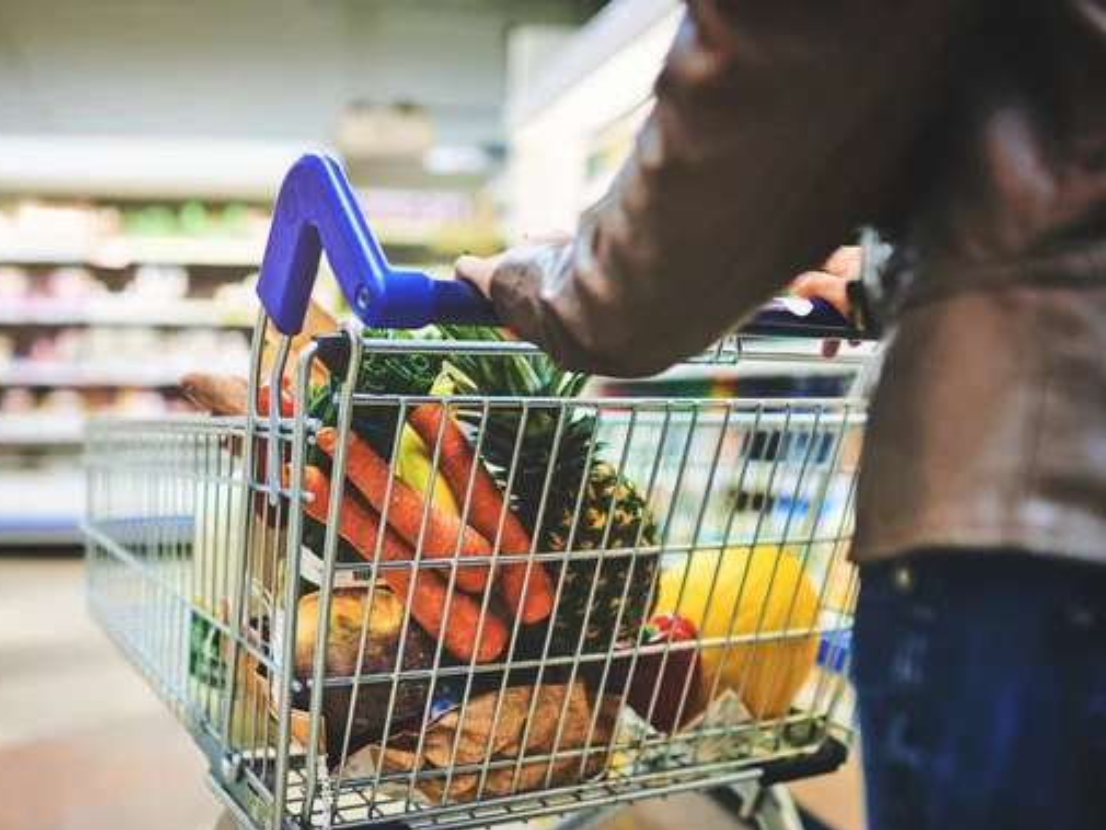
Q: depth from camera for the pineapple
Use mm. Roughly is fine.
A: roughly 997 millimeters
Q: What's the depth of the bunch of carrot at (439, 539) in this frame in mm? Roughly is fine.
A: roughly 937 millimeters
Q: Quick one: depth of the carrot at (404, 579) in mm? Roughly is fine.
A: roughly 949 millimeters
